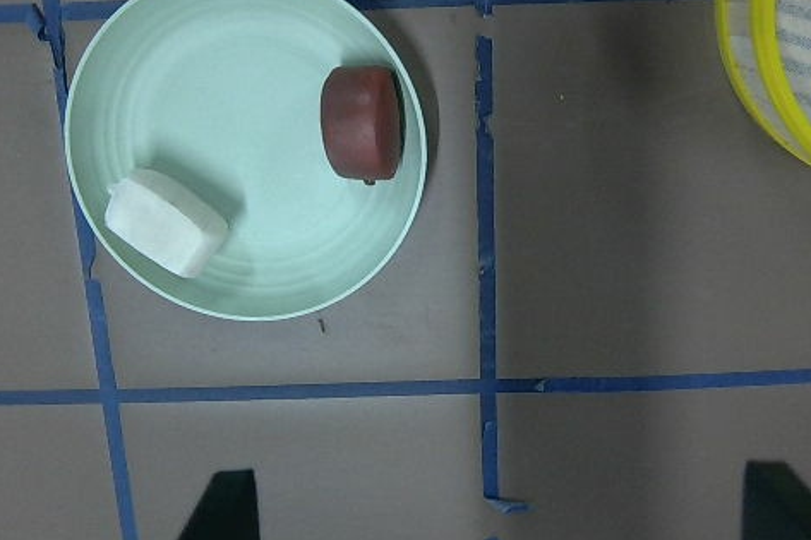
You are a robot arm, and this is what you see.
Question: How does the arm need to move the fingertips, in the gripper frame, to reach the reddish-brown puck-shaped bun in inches? Reply in plain English.
Answer: 2.0 in left, 2.9 in up and 10.1 in forward, gripper frame.

Question: Estimate the straight-line distance from the gripper tips to the pale green plate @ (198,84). In inches, please. Reply in plain English.
Answer: 13.6 in, roughly.

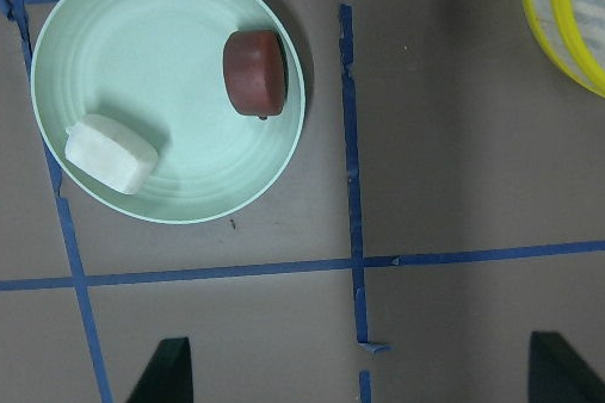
Question: How does the arm need to move the fingertips, in the gripper frame, to reach the pale green plate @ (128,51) in inches? Reply in plain English.
Answer: 6.0 in left, 4.1 in up and 10.4 in forward, gripper frame.

Question: Estimate the straight-line distance from the gripper tips to the reddish-brown puck-shaped bun. In inches, please. Reply in plain English.
Answer: 9.8 in, roughly.

